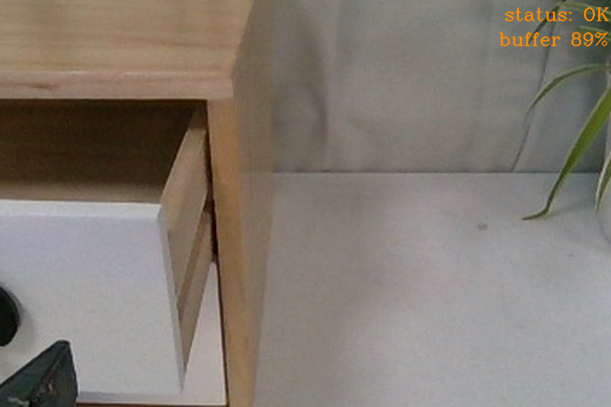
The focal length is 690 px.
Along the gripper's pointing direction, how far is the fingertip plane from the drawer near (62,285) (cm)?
The gripper's remaining advance to be level with the drawer near (62,285) is 10.8 centimeters.
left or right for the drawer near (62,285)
Aligning the TCP with the drawer near (62,285) requires a shift to the left.
